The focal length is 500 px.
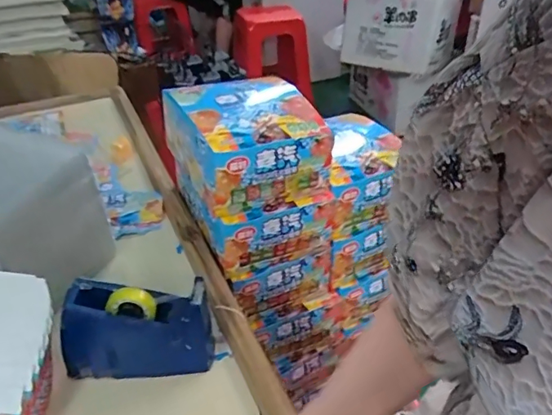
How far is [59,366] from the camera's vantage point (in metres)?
0.487

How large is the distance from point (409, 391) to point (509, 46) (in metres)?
0.275

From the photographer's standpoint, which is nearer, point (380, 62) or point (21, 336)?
point (21, 336)

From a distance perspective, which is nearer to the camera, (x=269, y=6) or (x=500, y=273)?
(x=500, y=273)

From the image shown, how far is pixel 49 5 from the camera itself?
2035 millimetres

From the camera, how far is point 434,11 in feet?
5.642

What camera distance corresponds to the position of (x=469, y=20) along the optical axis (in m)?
2.601

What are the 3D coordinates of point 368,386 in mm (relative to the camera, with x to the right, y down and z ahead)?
(70, 135, 373)

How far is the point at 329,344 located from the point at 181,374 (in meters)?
0.328

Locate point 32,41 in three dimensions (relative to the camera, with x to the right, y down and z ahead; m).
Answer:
(-1.014, -0.691, 2.061)

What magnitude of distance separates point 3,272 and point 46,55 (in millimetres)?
768

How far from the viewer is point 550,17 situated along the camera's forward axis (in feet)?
0.658

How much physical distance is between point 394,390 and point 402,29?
164.2cm

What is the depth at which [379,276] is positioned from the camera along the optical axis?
2.473 feet

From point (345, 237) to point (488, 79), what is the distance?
0.468 meters

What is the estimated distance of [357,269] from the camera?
726mm

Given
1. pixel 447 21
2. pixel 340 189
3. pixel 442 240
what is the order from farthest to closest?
pixel 447 21
pixel 340 189
pixel 442 240

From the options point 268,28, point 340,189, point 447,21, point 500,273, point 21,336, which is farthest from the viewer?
point 268,28

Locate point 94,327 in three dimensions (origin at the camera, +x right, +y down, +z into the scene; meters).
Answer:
(-0.161, 0.107, 0.440)

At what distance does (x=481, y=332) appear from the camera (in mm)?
241

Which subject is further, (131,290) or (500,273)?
(131,290)

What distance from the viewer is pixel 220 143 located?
537mm

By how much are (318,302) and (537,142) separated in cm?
54.4
